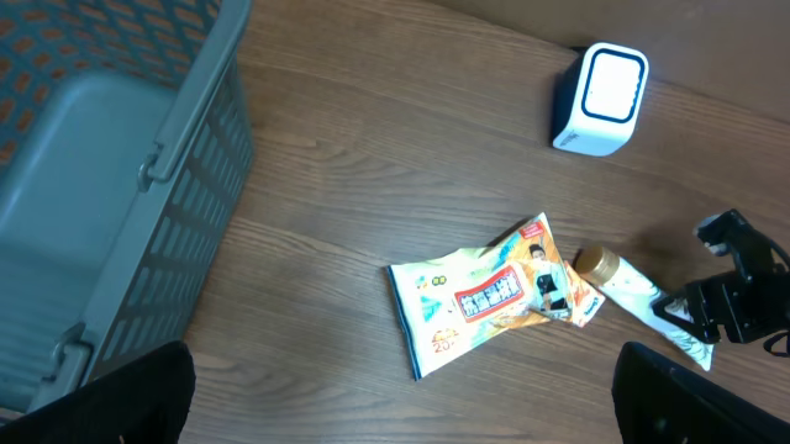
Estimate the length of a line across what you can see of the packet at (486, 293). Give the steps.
Actual span ≈ 21.0 cm
Opposite edges: (401, 322), (569, 267)
Span in pixels = sqrt((569 - 401)^2 + (322 - 267)^2) = 177 px
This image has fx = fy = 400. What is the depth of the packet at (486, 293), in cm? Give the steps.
Distance from the camera = focal length * actual span / span in pixels = 400 * 21.0 / 177 = 47.5 cm
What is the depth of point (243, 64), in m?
0.53
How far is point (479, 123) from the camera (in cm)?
55.7
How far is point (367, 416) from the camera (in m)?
0.47
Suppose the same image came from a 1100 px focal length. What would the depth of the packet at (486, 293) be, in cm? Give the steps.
Distance from the camera = focal length * actual span / span in pixels = 1100 * 21.0 / 177 = 130.5 cm
